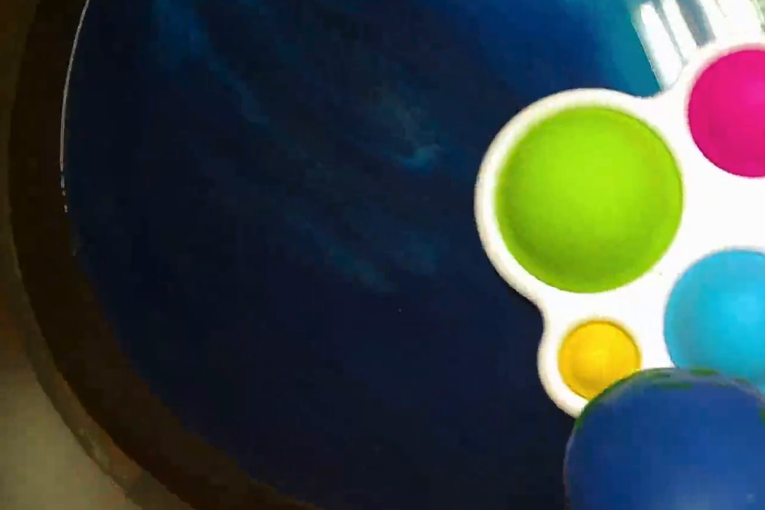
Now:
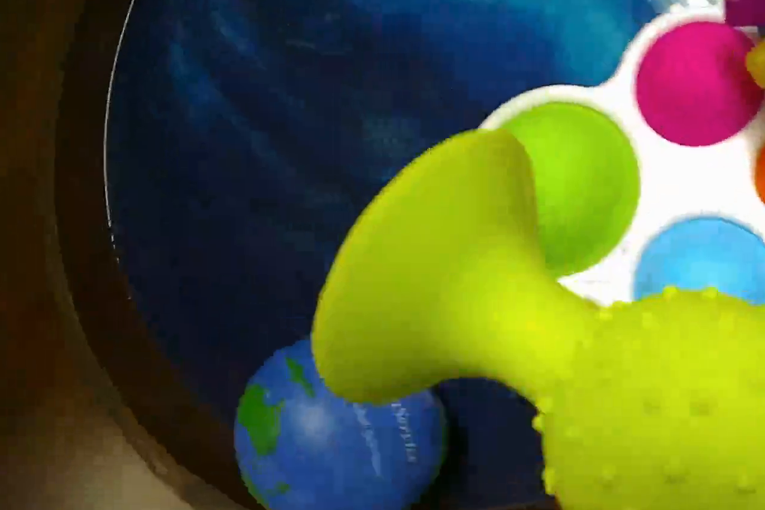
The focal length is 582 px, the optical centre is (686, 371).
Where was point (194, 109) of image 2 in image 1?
[174, 49]
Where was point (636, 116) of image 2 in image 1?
[685, 136]
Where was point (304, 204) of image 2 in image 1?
[293, 173]
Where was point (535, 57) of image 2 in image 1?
[576, 51]
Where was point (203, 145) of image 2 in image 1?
[179, 91]
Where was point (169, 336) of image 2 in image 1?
[115, 301]
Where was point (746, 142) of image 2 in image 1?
out of view
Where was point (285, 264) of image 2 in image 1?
[262, 237]
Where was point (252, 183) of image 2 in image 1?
[233, 141]
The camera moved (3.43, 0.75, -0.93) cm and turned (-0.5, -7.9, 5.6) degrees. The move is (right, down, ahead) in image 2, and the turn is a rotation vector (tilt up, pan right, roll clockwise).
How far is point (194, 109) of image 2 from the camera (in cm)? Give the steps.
Same point in image 1: (174, 49)
Lens distortion: too large to triangulate
Depth by eye ≈ 22.7 cm
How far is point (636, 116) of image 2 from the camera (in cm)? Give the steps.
Same point in image 1: (685, 136)
Lens distortion: small
Corrected for the turn = (685, 136) rotated by (0.5, 7.9, -5.6) degrees = (742, 126)
Parallax in x = 742 − 636 = 106 px
Pixels from centre = 742 − 686 = 56 px
Depth = (focal length × move right − pixels from centre × move ahead) / parallax = (582 × 3.43 − 56 × (-0.93)) / 106 = (1996.26 − (-52.08)) / 106 = 2048.34 / 106 = 19.3 cm
